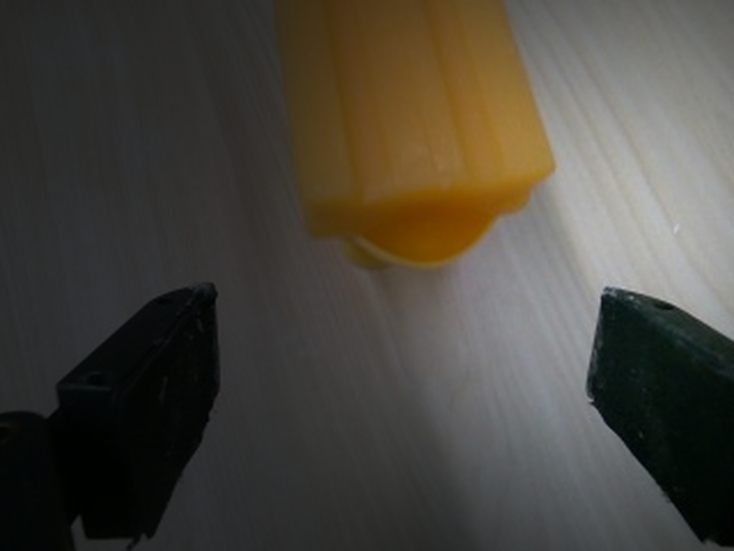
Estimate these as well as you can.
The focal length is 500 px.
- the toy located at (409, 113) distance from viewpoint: 0.140 m.
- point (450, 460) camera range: 0.192 m.
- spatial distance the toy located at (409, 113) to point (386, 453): 0.125 m.
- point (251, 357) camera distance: 0.202 m.
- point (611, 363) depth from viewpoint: 0.090 m.
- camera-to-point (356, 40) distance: 0.148 m.
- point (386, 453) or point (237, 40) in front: Point (386, 453).
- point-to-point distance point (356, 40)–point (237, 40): 0.132 m.
